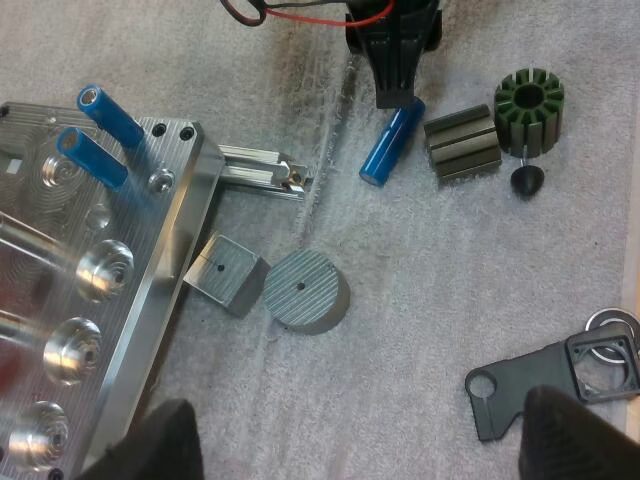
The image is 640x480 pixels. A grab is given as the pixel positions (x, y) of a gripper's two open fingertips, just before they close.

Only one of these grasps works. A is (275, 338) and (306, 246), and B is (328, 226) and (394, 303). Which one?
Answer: A

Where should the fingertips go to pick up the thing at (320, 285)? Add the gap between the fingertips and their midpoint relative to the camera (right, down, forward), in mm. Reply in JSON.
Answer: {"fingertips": [[274, 337], [347, 256]], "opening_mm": 71, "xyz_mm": [-14, 30, 397]}

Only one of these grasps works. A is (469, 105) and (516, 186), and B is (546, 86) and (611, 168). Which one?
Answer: A

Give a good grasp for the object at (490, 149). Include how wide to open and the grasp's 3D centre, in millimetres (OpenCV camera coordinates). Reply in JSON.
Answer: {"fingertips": [[475, 96], [526, 179]], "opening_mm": 71, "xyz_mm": [109, -74, 396]}

